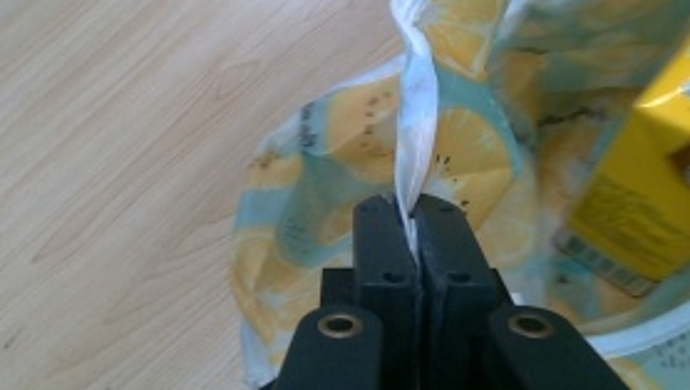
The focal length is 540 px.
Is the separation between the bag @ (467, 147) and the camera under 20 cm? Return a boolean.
True
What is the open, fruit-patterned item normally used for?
Holding or carrying things
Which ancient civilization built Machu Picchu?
The Inca
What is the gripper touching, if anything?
The pale edge of the fruit-patterned bag
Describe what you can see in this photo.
A dark two-fingered gripper is pinching the pale edge of a soft bag or basket with a yellow and teal fruit-slice print. A yellow package is inside it on the right. Everything rests on a light wood-grain surface.
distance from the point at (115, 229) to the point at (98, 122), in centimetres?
6.9 cm
